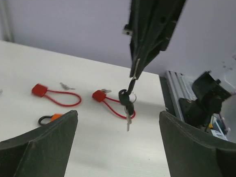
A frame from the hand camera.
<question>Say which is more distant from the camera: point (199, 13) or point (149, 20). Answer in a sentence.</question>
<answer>Point (199, 13) is further.</answer>
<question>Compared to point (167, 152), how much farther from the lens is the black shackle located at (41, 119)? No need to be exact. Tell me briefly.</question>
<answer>Approximately 26 cm.</answer>
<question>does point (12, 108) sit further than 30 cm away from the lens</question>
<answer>yes</answer>
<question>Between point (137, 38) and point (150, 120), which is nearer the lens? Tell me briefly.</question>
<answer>Point (137, 38), by the look of it.</answer>
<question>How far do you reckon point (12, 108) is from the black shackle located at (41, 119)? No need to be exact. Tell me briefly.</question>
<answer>About 9 cm apart.</answer>
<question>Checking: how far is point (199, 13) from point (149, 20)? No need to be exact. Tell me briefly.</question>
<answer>52 cm</answer>
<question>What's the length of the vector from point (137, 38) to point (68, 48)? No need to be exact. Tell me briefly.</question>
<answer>Straight line: 60 cm.</answer>
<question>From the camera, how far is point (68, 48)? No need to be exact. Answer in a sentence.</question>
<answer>It's 73 cm away.</answer>
